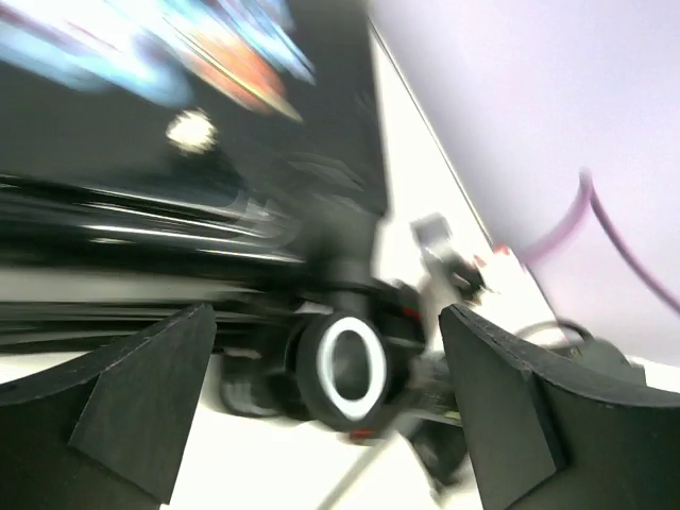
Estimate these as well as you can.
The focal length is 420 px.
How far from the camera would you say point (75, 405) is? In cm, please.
7.2

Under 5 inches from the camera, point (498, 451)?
Yes.

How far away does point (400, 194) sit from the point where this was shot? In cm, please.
57.1

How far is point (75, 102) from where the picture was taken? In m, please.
0.156

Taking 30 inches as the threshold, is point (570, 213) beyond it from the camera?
No.

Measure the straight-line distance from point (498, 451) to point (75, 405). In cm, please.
8.9

